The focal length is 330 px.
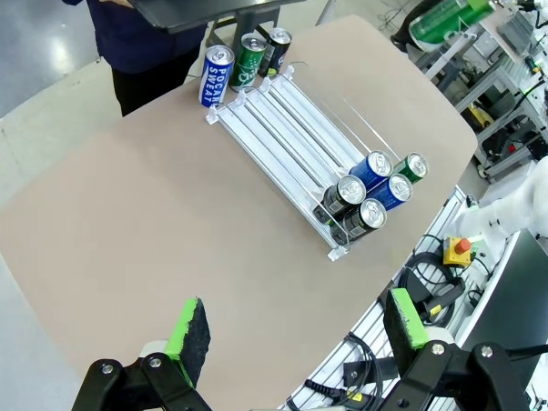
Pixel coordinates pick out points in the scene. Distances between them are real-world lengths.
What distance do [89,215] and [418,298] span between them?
0.79 metres

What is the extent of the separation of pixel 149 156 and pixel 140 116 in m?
0.09

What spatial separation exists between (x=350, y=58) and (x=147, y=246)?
72.4 centimetres

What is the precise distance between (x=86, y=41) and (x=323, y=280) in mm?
2011

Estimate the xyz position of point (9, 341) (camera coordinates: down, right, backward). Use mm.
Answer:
(580, -1132, -994)

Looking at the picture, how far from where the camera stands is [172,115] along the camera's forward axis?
0.62m

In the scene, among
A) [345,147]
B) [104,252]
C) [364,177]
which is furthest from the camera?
[345,147]

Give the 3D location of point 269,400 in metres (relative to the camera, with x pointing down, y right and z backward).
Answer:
(0.331, -0.006, -0.493)

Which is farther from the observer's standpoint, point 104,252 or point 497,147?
point 497,147

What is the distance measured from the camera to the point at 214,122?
642mm

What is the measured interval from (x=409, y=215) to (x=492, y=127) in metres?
1.80

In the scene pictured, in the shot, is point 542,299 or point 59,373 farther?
point 59,373

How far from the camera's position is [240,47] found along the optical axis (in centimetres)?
59.1

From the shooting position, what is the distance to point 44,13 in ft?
5.34

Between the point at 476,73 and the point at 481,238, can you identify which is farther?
the point at 476,73

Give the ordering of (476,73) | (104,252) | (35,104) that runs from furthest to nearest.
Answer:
1. (476,73)
2. (35,104)
3. (104,252)

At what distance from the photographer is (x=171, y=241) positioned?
0.54 meters

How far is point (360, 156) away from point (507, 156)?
2018 mm

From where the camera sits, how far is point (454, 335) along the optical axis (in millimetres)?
800

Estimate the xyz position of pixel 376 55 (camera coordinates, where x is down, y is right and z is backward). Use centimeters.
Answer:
(-45.5, 31.1, -89.9)

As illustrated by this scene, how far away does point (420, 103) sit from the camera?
2.885ft

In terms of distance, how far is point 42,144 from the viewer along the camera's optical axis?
1.36m

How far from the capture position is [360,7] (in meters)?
2.59
